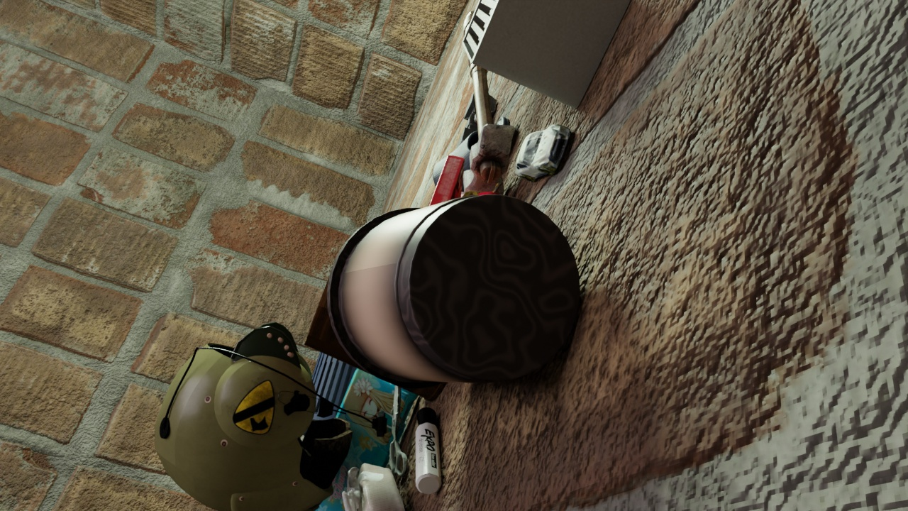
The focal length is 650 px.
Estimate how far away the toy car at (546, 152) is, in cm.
67.1
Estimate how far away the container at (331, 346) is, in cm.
80.1
